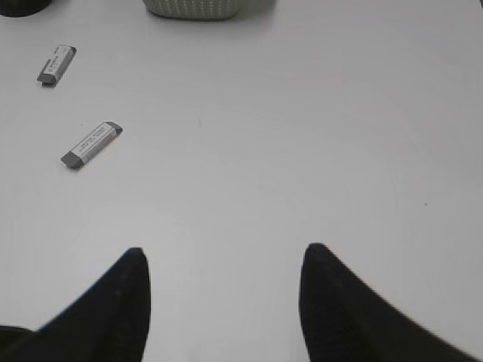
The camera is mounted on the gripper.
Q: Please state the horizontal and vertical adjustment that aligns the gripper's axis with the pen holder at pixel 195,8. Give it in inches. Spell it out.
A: one inch left / two inches up
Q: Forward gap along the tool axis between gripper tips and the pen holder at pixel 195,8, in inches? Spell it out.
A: seventeen inches
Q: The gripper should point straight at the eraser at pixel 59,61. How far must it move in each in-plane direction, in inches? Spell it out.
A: seven inches left / zero inches up
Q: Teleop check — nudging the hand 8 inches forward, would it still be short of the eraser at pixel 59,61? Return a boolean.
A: true
